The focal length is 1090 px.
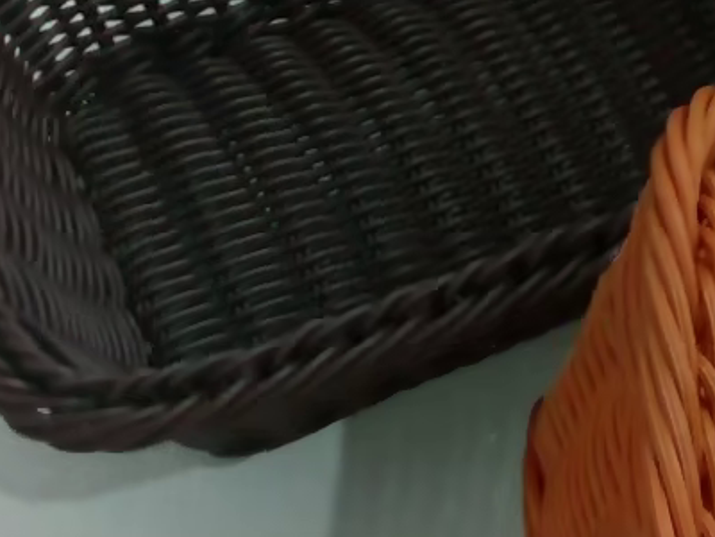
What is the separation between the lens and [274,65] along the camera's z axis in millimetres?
551

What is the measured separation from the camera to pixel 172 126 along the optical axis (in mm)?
532

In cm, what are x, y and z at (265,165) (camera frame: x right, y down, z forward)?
(-4.4, -4.9, 52.6)

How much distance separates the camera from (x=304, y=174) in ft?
1.719

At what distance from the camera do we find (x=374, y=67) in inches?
21.75

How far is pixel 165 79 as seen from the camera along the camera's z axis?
54.2cm

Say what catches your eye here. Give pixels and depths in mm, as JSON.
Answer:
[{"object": "brown basket", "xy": [347, 158], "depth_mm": 528}]

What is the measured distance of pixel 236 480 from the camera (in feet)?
1.477

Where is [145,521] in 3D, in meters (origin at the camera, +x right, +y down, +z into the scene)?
(-0.086, 0.103, 0.442)

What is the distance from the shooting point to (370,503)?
447mm

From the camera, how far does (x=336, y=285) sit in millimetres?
498
